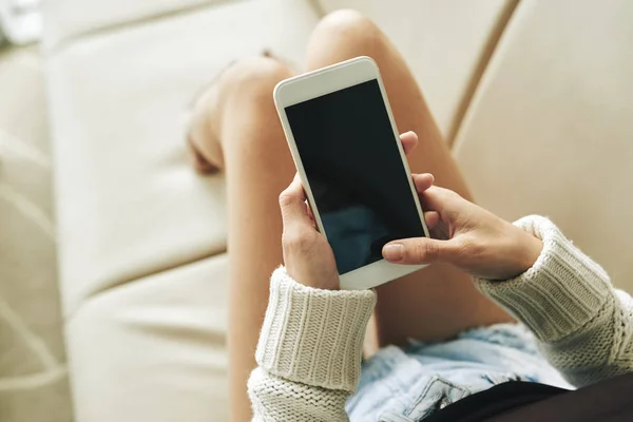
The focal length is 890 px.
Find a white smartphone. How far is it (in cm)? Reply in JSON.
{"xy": [351, 167], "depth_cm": 61.6}
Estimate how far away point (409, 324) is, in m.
0.728
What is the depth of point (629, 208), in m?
0.703
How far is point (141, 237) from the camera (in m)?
0.869
